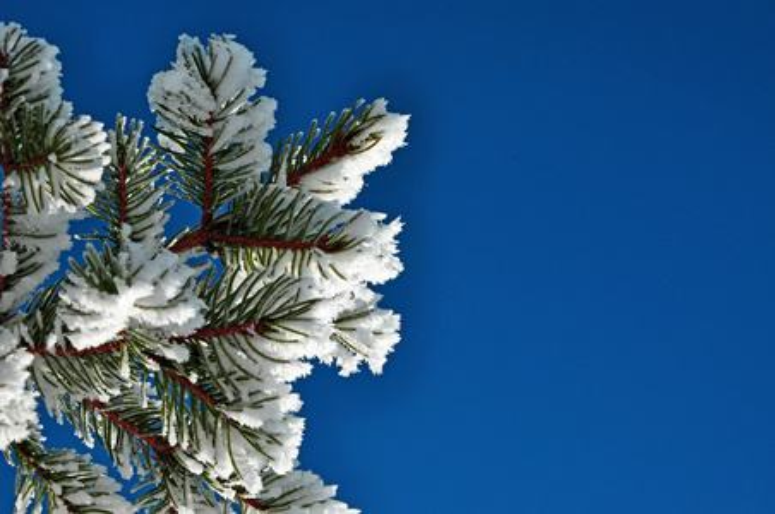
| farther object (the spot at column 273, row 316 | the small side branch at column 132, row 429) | small side branch at column 132, row 429 |
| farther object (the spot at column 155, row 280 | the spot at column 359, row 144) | spot at column 359, row 144 |
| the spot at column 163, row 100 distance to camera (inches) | 19.2 |
